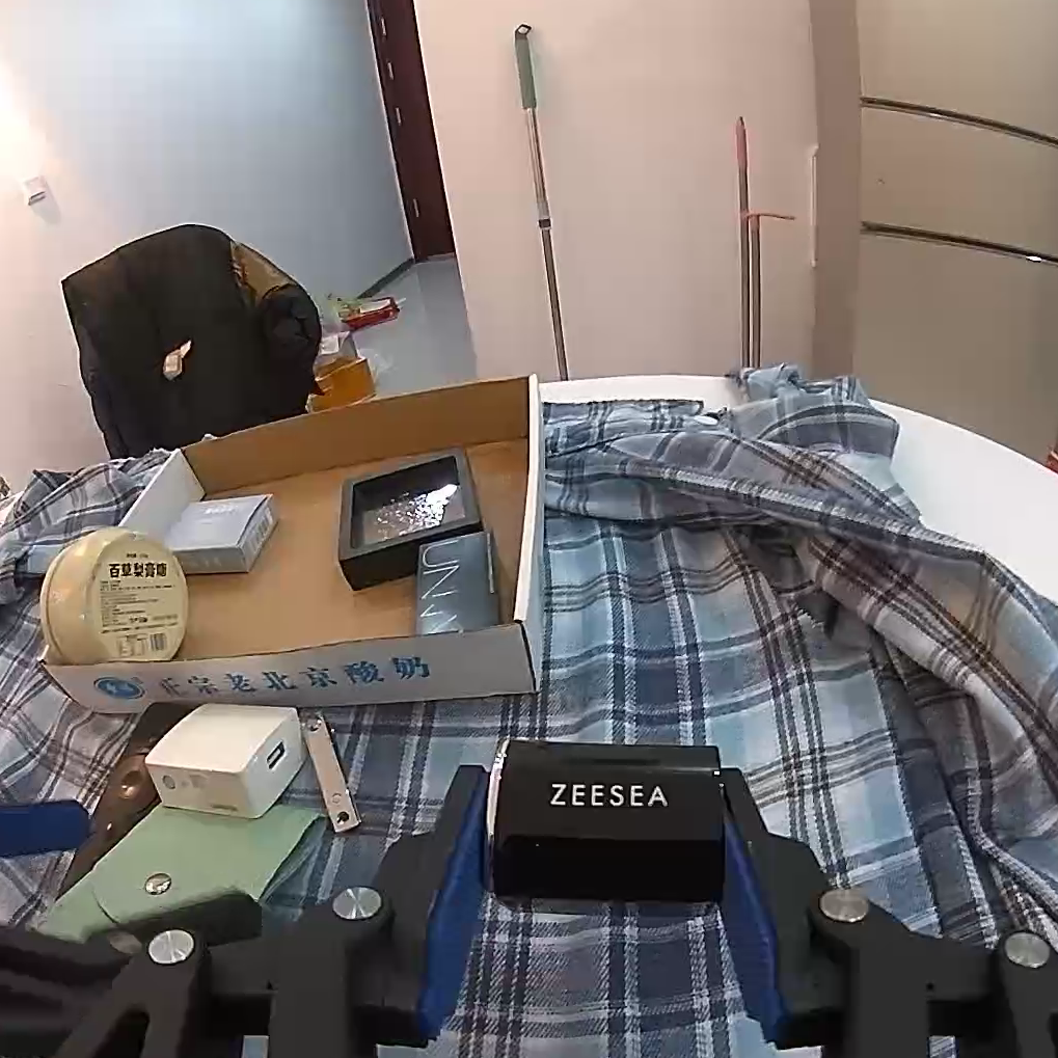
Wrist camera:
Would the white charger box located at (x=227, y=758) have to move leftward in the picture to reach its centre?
no
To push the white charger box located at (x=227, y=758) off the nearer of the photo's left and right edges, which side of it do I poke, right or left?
right
